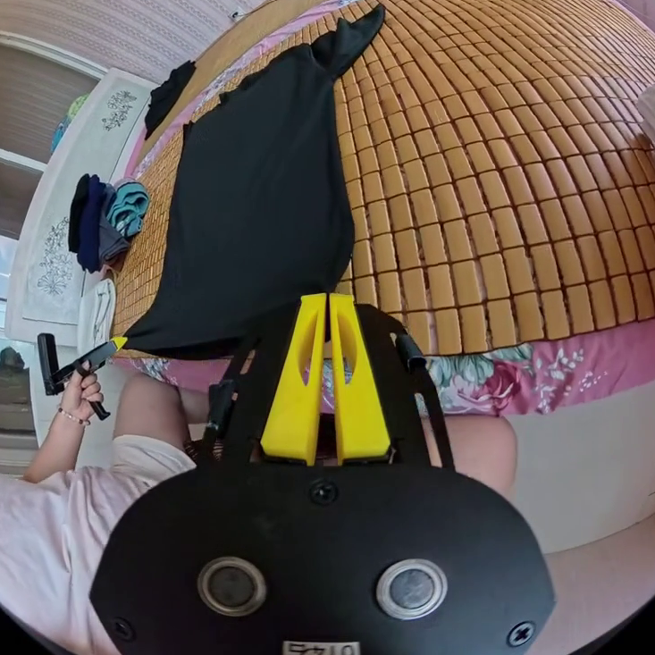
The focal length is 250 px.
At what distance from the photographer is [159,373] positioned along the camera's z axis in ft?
1.816

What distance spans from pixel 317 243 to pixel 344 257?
41 millimetres

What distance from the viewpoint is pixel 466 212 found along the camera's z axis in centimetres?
20.3

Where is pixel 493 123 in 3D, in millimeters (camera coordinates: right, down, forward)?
(186, -215, 177)

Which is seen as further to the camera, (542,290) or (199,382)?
(199,382)

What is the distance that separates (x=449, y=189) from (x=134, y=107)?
219.4 centimetres

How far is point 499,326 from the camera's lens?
18.8 centimetres

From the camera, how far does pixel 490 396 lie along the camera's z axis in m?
0.203

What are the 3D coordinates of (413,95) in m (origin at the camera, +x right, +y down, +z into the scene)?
(0.116, -0.298, 0.224)

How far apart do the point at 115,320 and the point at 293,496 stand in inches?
43.54

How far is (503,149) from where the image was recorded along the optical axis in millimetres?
176

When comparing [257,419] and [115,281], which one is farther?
[115,281]

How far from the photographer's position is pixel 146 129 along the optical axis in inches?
42.10

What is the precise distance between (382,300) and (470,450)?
0.592ft

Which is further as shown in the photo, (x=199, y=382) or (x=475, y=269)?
(x=199, y=382)

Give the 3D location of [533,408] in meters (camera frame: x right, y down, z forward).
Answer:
(0.198, 0.085, 0.189)

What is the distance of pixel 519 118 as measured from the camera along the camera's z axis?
160 millimetres

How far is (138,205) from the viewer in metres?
0.679

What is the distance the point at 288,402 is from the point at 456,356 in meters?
0.189

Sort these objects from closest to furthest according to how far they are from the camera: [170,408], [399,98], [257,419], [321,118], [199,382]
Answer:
[257,419] < [399,98] < [321,118] < [199,382] < [170,408]

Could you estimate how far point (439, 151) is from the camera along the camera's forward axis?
21.2 cm

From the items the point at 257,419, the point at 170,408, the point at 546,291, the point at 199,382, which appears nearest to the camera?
the point at 257,419

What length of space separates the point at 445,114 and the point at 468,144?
0.178 feet
